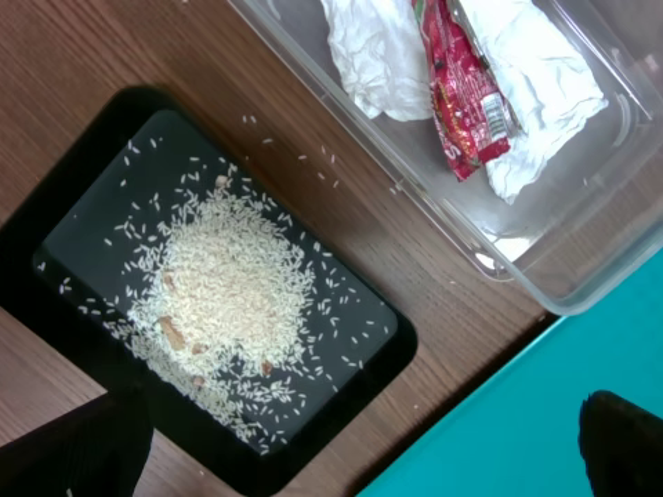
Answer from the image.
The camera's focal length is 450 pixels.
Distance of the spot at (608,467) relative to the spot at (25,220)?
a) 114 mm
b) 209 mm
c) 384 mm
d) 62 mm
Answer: c)
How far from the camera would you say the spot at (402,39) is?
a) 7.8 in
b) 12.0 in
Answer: b)
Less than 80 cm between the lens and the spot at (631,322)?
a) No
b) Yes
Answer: b)
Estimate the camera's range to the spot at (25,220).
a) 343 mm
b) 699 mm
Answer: a)
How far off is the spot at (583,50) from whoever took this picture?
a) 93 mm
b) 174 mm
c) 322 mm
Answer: c)
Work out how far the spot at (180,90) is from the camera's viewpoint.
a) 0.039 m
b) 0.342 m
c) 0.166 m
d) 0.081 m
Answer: b)
